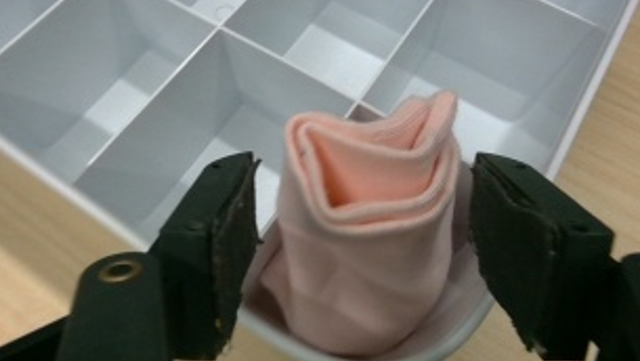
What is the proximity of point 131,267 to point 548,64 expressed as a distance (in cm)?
19.2

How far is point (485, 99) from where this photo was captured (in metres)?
0.22

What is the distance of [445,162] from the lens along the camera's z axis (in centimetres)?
9.8

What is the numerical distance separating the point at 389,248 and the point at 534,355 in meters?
0.11

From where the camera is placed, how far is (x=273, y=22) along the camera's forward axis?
0.679 ft

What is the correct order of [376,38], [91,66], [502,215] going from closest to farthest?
[502,215]
[91,66]
[376,38]

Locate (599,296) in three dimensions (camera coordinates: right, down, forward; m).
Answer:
(0.044, 0.018, 0.071)

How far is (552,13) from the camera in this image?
7.06 inches

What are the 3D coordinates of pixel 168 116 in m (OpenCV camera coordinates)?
(-0.058, -0.025, 0.174)

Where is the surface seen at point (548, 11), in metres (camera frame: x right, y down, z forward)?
(0.093, -0.068, 0.180)

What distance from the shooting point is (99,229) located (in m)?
0.20

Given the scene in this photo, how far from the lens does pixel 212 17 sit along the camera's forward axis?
9.60 inches

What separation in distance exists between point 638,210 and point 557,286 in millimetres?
171

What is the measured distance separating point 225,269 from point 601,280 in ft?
0.20

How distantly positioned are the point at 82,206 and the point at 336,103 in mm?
91

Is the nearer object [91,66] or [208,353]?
[208,353]

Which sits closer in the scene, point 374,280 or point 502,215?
point 502,215

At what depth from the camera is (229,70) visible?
192 millimetres

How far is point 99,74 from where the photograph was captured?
21.5 cm

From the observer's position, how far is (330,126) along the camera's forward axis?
0.11 meters

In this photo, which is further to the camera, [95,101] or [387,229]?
[95,101]

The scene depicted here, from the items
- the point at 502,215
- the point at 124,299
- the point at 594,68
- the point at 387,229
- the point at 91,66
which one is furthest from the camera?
the point at 91,66

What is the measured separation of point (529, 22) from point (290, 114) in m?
0.11
